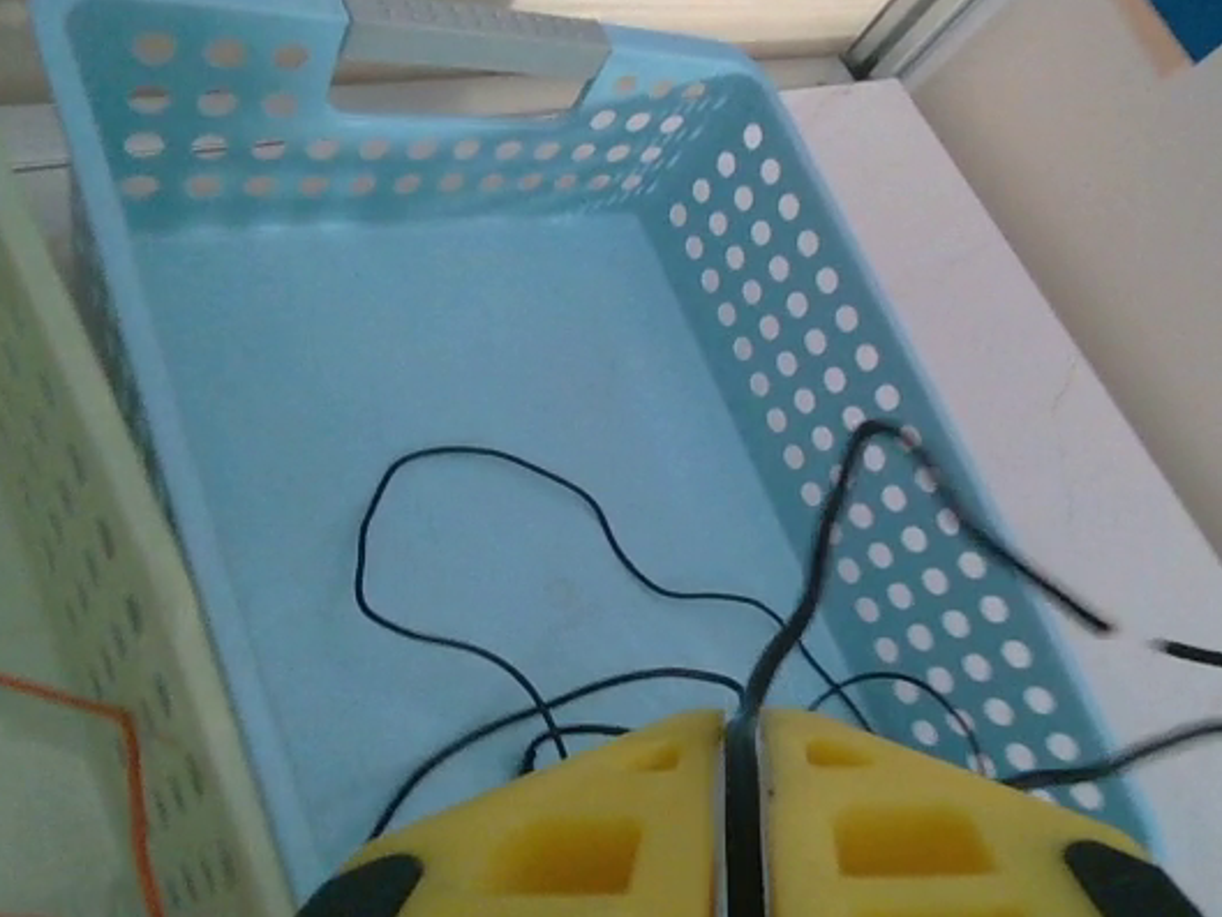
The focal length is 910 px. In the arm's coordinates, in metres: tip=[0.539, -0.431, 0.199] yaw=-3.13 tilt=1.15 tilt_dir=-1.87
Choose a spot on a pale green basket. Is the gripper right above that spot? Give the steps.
Pale green basket: pixel (88, 527)
Where the gripper would land: (347, 909)
Gap right in the picture: about -0.072 m
Gap up in the picture: about 0.053 m
Picture right, in the arm's axes = (cos(yaw), sin(yaw)) = (cos(-3.13), sin(-3.13)) = (-1.000, -0.012)
Picture up, in the arm's axes = (-sin(yaw), cos(yaw)) = (0.012, -1.000)
Move = gap right * picture right + gap up * picture up = -0.072 * (-1.000, -0.012) + 0.053 * (0.012, -1.000) = (0.073, -0.052) m
Target = tip + move = (0.539, -0.431) + (0.073, -0.052) = (0.612, -0.483) m
Distance to move = sqrt(0.073^2 + (-0.052)^2) = 0.090 m
Lined up (within 0.02 m)? 0.090 >= 0.02, so no
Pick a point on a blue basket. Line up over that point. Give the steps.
Blue basket: pixel (617, 289)
Where the gripper would land: (347, 909)
Gap right in the picture: about 0.048 m
Gap up in the picture: about 0.207 m
Picture right, in the arm's axes = (cos(yaw), sin(yaw)) = (cos(-3.13), sin(-3.13)) = (-1.000, -0.012)
Picture up, in the arm's axes = (-sin(yaw), cos(yaw)) = (0.012, -1.000)
Move = gap right * picture right + gap up * picture up = 0.048 * (-1.000, -0.012) + 0.207 * (0.012, -1.000) = (-0.046, -0.208) m
Target = tip + move = (0.539, -0.431) + (-0.046, -0.208) = (0.493, -0.639) m
Distance to move = sqrt((-0.046)^2 + (-0.208)^2) = 0.213 m
Lined up already (within 0.02 m)? 0.213 >= 0.02, so no
